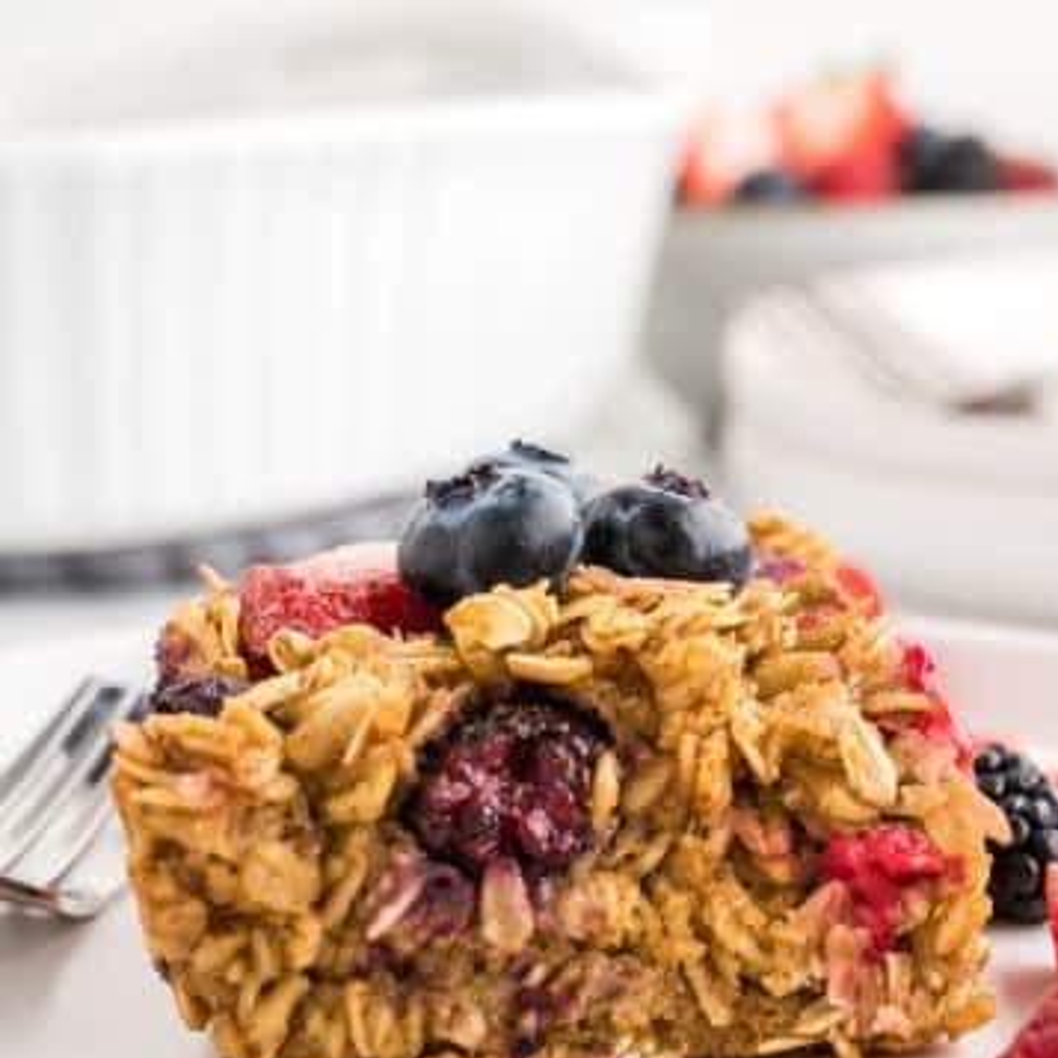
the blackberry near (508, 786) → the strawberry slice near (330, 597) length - 3cm
